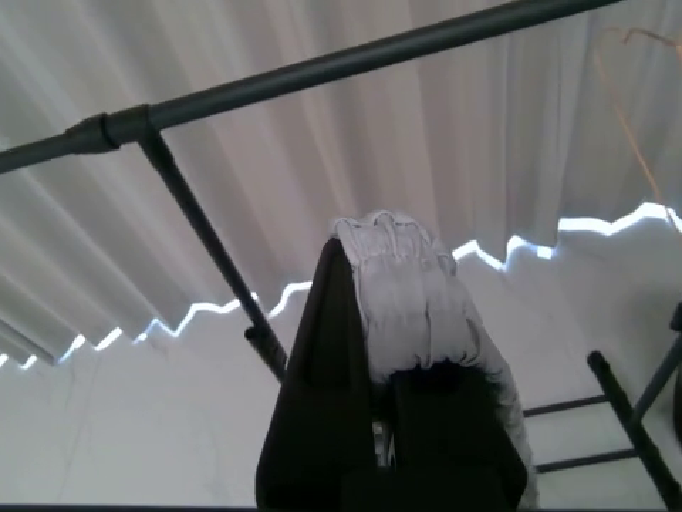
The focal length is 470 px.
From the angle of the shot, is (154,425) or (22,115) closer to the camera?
(22,115)

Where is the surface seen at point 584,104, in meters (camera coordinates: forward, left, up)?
(1.217, -0.634, 0.393)

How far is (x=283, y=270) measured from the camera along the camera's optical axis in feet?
5.325

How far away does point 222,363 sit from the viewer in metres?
1.560

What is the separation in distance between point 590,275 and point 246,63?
1210mm

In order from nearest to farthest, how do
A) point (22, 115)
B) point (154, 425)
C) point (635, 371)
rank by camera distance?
1. point (22, 115)
2. point (635, 371)
3. point (154, 425)

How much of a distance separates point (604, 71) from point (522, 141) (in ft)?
0.793

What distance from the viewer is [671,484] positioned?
3.528 ft

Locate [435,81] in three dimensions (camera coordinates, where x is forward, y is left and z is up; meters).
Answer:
(1.139, -0.233, 0.426)

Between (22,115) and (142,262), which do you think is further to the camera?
(142,262)

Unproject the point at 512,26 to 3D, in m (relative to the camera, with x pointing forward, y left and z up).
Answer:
(0.388, -0.143, 0.191)

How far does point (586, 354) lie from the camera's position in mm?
1333

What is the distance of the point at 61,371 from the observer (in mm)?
1670

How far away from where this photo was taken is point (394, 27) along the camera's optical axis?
102.4 centimetres

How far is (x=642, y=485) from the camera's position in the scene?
1.110 metres

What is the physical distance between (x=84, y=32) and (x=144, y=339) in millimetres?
1089

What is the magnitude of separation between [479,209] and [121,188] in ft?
3.517

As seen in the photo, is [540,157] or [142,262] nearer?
[540,157]

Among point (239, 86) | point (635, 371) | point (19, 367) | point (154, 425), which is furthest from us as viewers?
point (19, 367)

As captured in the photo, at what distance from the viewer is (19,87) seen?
1.034 metres

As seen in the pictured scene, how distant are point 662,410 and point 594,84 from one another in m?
0.838

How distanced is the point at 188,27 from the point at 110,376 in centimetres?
123.0

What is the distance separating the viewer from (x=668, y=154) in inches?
54.82
